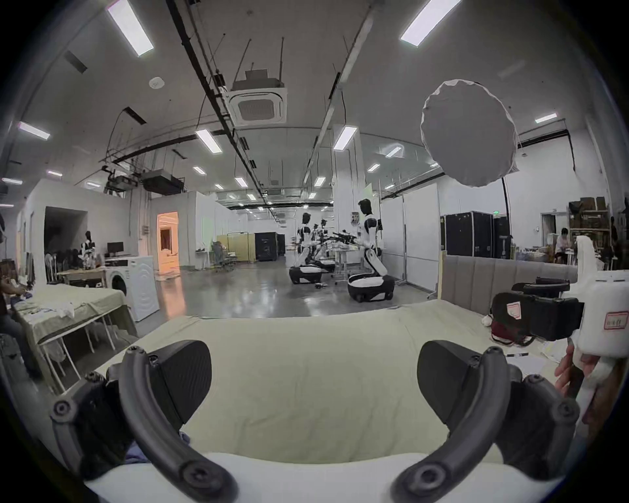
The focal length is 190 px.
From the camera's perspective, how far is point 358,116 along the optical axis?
16.698 feet

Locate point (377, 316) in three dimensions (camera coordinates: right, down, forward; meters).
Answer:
(0.394, 0.404, 1.090)

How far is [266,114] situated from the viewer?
2.68 metres

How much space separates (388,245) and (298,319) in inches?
137.35

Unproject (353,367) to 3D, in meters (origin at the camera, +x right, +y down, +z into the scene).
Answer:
(0.147, 0.437, 0.610)

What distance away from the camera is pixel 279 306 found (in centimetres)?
269.9

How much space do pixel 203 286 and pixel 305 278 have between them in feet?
8.02

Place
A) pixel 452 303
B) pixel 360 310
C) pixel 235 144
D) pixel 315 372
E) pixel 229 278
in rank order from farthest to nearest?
pixel 229 278, pixel 235 144, pixel 360 310, pixel 452 303, pixel 315 372

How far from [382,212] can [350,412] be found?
4.36 m

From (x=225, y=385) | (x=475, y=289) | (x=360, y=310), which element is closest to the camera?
(x=225, y=385)

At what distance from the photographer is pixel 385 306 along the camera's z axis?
237.1 centimetres

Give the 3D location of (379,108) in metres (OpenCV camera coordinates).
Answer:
(2.046, -4.571, 4.542)

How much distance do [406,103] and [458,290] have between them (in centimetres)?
602.3

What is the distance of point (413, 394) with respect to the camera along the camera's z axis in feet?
1.36

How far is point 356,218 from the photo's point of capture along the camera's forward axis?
5.91 meters

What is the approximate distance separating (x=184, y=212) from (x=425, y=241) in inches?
298.37

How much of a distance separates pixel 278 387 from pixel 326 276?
4194mm

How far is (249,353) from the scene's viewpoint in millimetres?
713

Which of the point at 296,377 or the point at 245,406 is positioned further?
the point at 296,377

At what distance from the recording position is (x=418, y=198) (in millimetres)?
2880

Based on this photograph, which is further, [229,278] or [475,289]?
[229,278]

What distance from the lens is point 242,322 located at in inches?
41.11

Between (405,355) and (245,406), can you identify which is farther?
(405,355)
